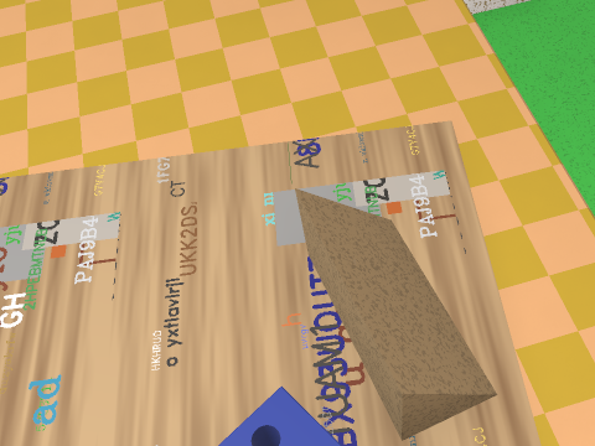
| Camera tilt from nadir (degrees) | 36 |
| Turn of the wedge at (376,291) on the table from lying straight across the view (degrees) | 68 |
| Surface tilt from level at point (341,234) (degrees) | 50 |
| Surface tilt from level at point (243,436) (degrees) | 0 |
